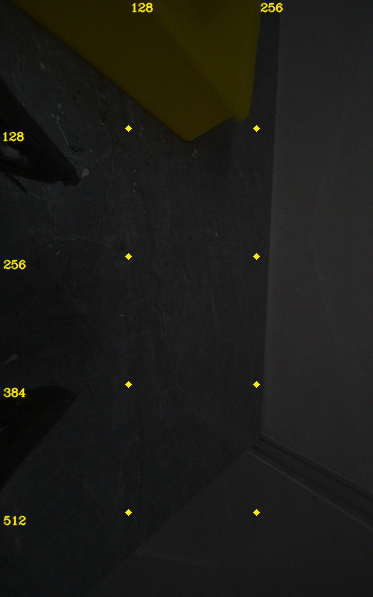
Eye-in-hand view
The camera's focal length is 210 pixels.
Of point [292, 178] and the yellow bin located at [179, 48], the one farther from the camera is point [292, 178].
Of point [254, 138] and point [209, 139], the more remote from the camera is point [254, 138].
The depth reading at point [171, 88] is 0.193 m.
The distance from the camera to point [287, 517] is 0.313 m.
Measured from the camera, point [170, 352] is 0.253 m away.
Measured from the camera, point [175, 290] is 0.256 m away.
